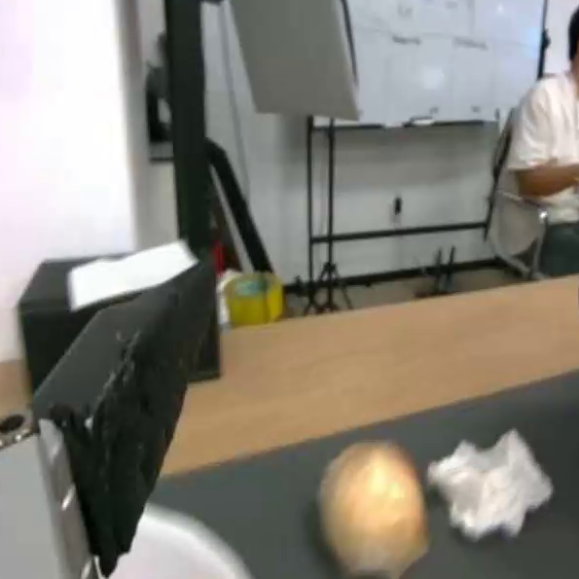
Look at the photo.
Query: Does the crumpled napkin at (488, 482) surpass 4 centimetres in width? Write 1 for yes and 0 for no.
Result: 1
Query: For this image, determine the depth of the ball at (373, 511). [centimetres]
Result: 33.8 centimetres.
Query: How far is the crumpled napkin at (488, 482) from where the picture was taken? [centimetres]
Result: 39.3 centimetres.
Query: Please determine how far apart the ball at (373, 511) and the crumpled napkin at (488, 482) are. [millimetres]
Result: 112 millimetres.
